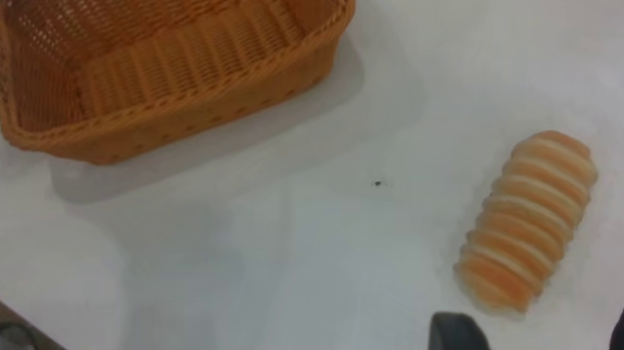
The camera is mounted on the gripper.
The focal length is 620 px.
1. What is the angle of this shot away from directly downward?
32 degrees
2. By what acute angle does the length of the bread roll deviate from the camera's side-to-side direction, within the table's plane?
60 degrees
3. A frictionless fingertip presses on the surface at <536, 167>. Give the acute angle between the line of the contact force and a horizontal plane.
85 degrees
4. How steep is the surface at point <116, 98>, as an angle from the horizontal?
8 degrees
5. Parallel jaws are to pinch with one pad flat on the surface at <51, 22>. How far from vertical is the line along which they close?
83 degrees
